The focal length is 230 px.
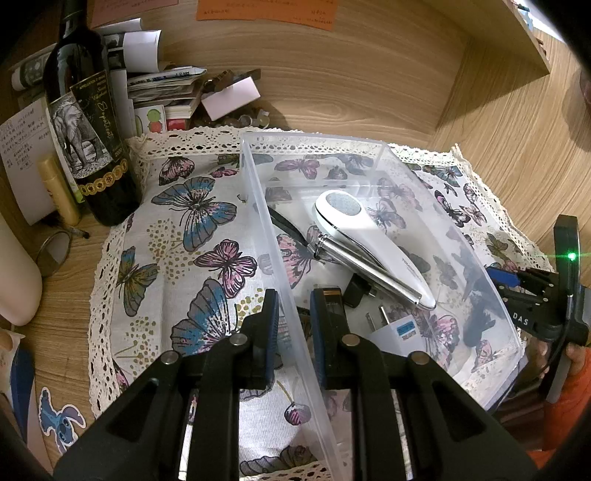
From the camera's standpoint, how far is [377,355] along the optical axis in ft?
0.22

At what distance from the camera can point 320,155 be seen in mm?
221

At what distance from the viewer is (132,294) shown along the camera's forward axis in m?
0.15

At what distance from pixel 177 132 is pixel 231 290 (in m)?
0.20

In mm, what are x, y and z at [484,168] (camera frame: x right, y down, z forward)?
(385, -143, 326)

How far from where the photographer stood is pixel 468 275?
150 mm

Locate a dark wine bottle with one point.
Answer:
(89, 121)

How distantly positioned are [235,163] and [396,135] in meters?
0.37

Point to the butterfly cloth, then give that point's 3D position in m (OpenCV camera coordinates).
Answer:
[177, 240], at (-0.108, 0.001, 0.190)

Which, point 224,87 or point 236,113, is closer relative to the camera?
point 224,87

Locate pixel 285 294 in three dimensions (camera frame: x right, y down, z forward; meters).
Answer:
(-0.005, 0.026, 0.106)

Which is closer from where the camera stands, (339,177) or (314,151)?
(314,151)

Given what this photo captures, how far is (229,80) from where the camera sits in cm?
22.7

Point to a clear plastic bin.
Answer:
(373, 144)

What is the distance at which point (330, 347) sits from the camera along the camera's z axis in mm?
75

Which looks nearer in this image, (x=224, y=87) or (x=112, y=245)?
(x=112, y=245)

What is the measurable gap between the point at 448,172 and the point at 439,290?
318 mm

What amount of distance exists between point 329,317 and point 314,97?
371mm

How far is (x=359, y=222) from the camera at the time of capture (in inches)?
7.56

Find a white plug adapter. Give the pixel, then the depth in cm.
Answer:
(397, 331), 12.7 cm

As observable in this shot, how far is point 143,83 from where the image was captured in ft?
0.53

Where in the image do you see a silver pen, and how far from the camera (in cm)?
[355,258], 18.3 cm

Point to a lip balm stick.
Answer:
(59, 188)
